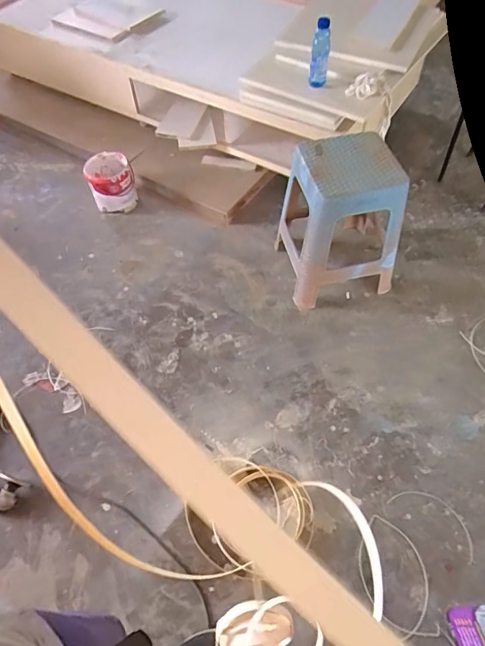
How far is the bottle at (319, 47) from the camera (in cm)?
157.4
